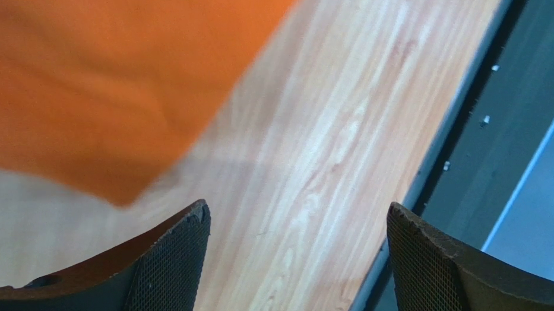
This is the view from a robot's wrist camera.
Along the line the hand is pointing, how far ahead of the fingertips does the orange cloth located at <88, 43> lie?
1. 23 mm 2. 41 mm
1

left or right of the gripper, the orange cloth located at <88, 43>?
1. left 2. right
1

